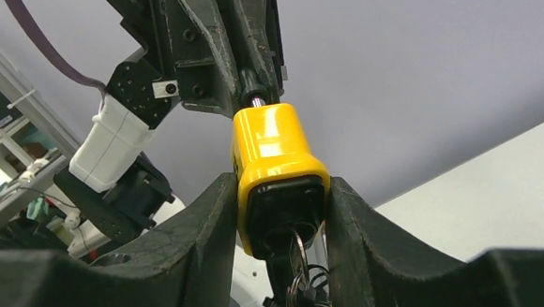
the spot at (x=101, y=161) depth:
46.7 centimetres
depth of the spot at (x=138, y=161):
53.6 centimetres
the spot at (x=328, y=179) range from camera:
12.7 centimetres
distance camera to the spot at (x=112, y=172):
47.7 centimetres
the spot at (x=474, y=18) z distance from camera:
67.9 centimetres
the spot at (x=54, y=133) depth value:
74.3 centimetres
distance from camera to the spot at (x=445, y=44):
70.2 centimetres
